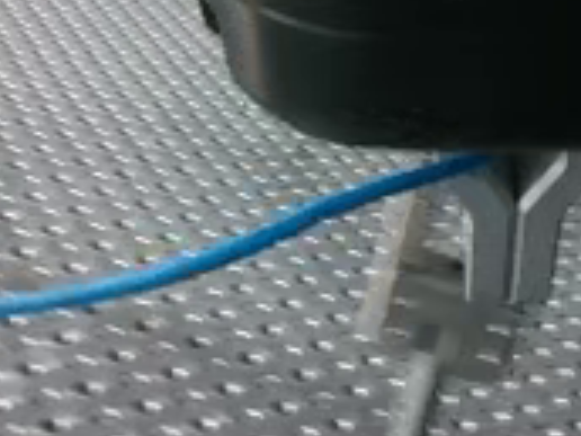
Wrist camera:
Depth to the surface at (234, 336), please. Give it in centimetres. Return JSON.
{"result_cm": 38.7}
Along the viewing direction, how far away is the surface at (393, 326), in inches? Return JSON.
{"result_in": 8.1}
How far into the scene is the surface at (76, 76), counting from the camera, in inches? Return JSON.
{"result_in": 22.4}
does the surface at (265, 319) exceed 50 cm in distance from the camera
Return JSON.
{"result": false}
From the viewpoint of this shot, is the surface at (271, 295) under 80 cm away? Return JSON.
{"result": true}
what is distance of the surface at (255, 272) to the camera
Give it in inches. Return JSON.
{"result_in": 16.7}
